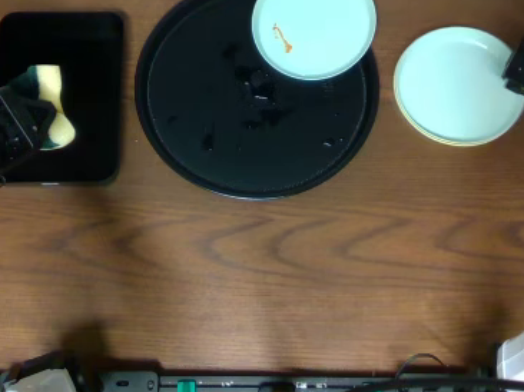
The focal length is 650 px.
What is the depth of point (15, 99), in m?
0.607
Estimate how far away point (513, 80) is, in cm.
79.9
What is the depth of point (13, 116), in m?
0.598
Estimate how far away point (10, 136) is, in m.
0.607
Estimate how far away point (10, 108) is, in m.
0.599
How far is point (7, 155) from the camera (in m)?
0.617
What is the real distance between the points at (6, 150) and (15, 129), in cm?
2.7
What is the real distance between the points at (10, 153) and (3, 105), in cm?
4.8
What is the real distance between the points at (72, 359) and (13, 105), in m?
0.304
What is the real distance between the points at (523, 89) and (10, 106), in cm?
59.7
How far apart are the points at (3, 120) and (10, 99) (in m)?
0.021
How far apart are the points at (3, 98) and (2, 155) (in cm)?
5.5
